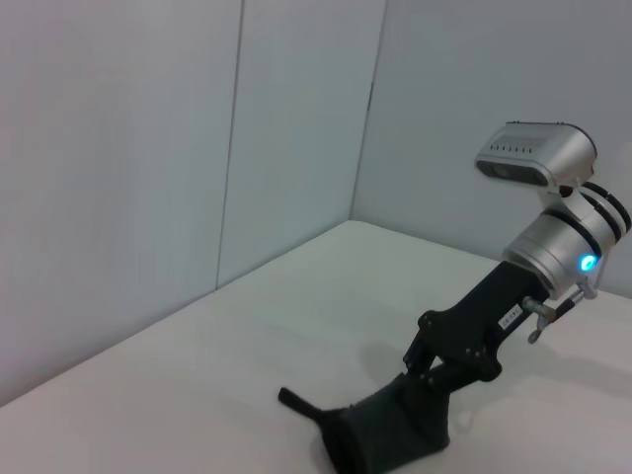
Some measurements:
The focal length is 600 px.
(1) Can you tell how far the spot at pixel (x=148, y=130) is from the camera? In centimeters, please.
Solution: It's roughly 52.6 centimeters from the lens.
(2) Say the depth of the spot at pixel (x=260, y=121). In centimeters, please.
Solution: Close to 67.8 centimeters.
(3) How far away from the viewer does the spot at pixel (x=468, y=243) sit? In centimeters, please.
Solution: The camera is 94.8 centimeters from the spot at pixel (x=468, y=243).
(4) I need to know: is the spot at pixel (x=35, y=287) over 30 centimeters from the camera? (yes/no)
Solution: yes
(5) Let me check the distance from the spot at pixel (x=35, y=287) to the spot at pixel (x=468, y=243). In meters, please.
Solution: approx 0.665 meters
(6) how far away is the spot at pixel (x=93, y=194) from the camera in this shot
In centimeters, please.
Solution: It's about 49.3 centimeters away.
